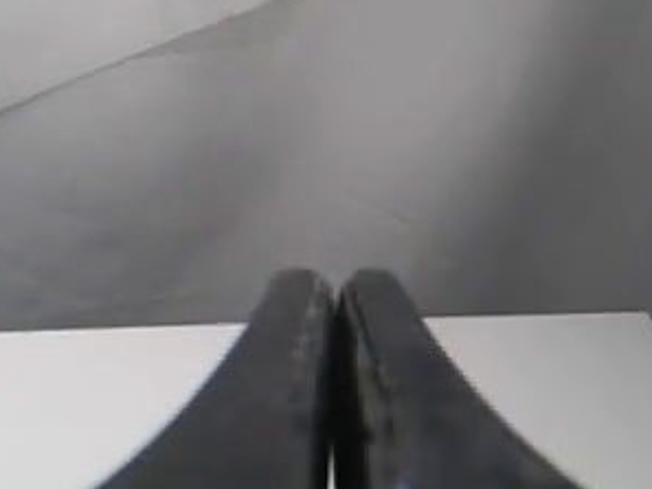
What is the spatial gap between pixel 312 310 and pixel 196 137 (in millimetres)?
889

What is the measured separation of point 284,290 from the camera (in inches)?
4.35

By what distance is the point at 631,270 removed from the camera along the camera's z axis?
1059mm

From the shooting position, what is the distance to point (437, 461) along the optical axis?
0.258 feet

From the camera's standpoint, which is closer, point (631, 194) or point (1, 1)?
point (1, 1)

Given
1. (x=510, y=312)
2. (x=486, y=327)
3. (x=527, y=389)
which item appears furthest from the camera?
(x=510, y=312)

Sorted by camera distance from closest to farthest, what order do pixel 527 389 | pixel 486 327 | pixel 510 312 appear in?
pixel 527 389 < pixel 486 327 < pixel 510 312

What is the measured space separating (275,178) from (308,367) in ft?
2.99

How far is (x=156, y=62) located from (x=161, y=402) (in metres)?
0.35

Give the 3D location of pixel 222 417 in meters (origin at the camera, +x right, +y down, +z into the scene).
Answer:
(-0.008, 0.013, 0.085)

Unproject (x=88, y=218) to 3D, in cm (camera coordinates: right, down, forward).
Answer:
(-22.1, -2.5, 101.3)

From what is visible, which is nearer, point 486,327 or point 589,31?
point 486,327

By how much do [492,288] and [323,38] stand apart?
302mm

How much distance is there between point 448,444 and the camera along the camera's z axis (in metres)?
0.08

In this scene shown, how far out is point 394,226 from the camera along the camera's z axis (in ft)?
3.37

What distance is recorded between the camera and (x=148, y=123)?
972 mm

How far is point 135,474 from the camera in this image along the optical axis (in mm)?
77

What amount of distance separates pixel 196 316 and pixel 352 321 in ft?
3.19

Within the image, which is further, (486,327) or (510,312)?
(510,312)

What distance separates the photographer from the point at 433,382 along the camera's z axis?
0.302 ft

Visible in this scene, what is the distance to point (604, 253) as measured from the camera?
3.441 feet

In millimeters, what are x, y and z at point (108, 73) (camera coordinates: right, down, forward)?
(-192, -151, 945)

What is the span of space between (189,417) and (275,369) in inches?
0.40
